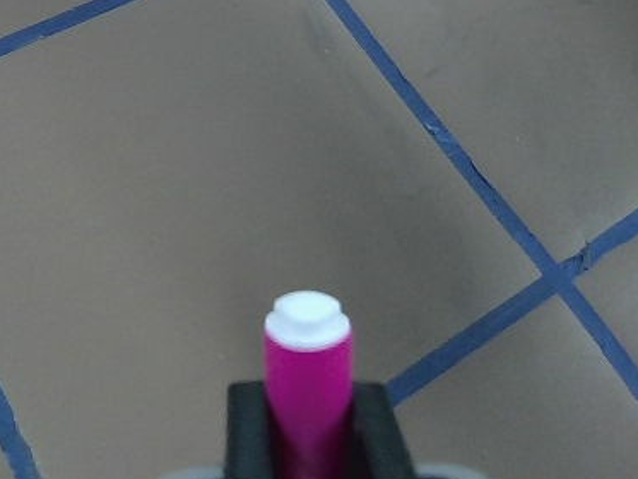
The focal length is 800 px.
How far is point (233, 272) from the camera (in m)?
0.359
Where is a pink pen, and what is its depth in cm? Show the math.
Position in the image: (308, 339)
Endpoints: (274, 424), (348, 424)
Apparent size = 348 - 274 = 74 px
Physical size: about 1.3 cm
Distance from the camera = focal length * physical size / apparent size = 800 * 1.3 / 74 = 14.1 cm
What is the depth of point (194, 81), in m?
0.401
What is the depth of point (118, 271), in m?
0.353
